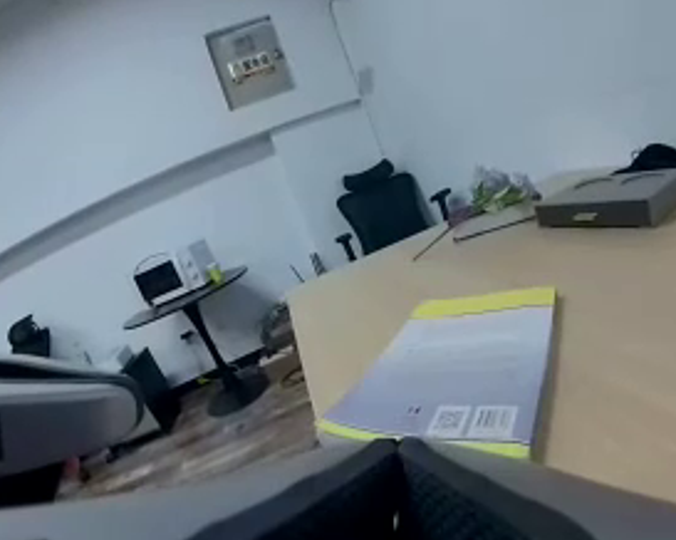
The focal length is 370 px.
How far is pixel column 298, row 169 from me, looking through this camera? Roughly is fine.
Estimated at 2.5 meters.
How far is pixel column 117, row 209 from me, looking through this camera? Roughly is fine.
Estimated at 2.4 meters.
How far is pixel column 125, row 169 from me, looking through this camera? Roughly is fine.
Estimated at 2.3 meters.
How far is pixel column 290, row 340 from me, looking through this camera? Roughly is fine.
Estimated at 2.4 meters.
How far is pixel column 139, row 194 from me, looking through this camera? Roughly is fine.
Estimated at 2.4 meters.
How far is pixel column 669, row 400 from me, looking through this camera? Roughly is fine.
Estimated at 0.2 meters.
